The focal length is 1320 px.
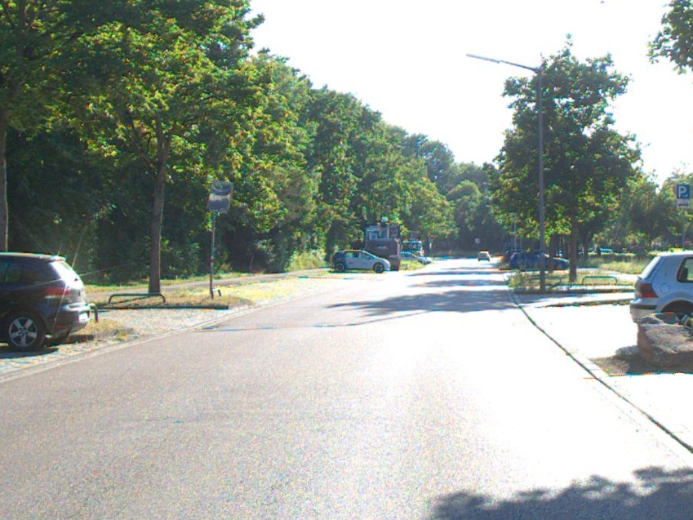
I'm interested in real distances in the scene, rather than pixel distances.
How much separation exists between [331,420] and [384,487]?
3.39m

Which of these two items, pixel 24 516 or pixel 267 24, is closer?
pixel 24 516

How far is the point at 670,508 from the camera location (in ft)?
26.5

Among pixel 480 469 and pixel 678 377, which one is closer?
pixel 480 469

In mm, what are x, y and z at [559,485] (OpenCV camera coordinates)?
(1427, 1436, 8771)

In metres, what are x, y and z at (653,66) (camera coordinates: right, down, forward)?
(4.26, -2.57, 18.03)

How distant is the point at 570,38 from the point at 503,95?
3913 mm

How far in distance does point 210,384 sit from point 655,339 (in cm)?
587

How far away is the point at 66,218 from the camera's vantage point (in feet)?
156

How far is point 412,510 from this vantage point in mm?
7972

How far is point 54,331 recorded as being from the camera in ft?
69.7

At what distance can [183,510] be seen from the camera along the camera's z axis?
26.4ft

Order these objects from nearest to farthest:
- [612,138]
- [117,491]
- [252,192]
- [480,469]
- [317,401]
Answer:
[117,491] → [480,469] → [317,401] → [612,138] → [252,192]

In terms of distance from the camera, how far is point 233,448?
10463 mm

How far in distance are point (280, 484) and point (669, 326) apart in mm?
10281

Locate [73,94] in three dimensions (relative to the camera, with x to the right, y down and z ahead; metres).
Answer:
(-4.67, -2.71, 22.96)

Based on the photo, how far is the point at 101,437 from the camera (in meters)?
11.5

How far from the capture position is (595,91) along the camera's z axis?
57549 mm

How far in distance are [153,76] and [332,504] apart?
18980 millimetres

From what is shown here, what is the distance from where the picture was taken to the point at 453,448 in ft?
34.3

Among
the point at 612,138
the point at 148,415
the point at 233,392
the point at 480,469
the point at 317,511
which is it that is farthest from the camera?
the point at 612,138

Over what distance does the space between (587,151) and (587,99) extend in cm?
247

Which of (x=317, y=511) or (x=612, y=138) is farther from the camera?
(x=612, y=138)
